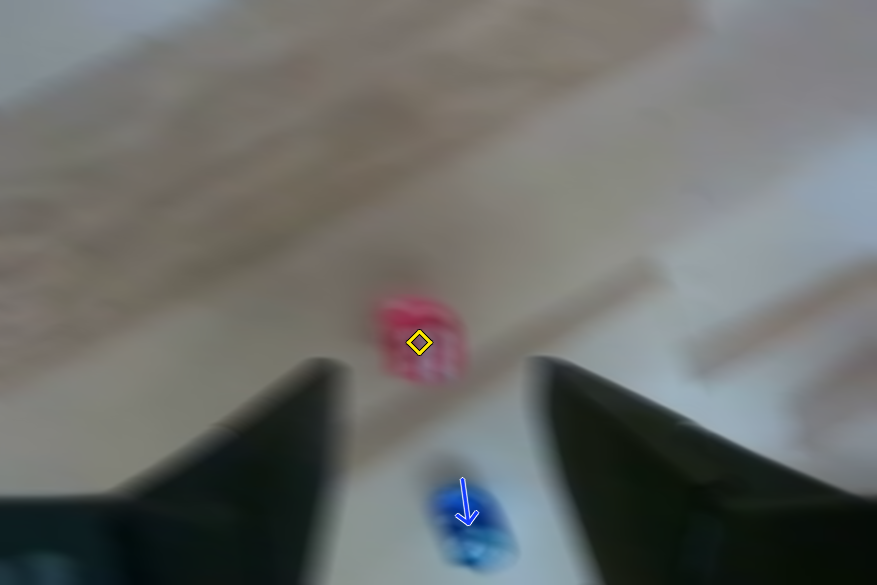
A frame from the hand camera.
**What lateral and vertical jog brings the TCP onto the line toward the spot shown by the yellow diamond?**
0.6 cm to the left, 0.6 cm up.

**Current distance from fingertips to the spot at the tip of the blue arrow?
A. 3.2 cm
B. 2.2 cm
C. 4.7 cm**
C.

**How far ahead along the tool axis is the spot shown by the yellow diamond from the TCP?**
0.5 cm.

